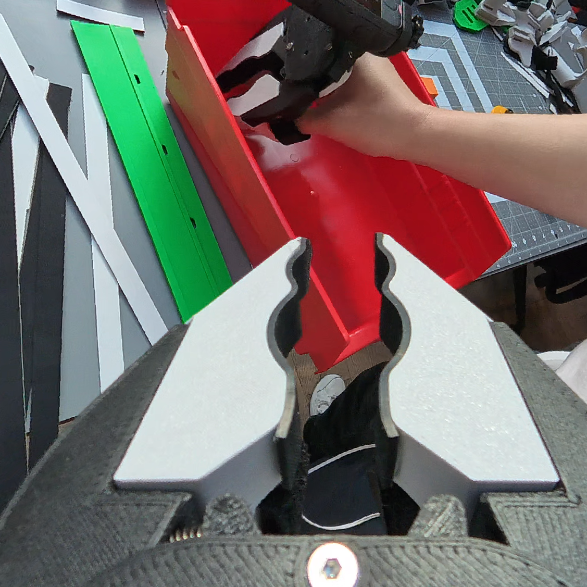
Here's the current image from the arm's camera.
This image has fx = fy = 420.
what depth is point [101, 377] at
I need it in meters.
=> about 0.307 m
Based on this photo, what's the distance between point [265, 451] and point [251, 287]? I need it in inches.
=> about 1.9 in
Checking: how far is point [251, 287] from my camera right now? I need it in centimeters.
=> about 10.9 cm
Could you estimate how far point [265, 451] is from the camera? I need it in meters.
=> about 0.072 m
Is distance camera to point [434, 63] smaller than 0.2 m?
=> no
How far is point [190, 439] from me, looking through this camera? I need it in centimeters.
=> about 7.4 cm
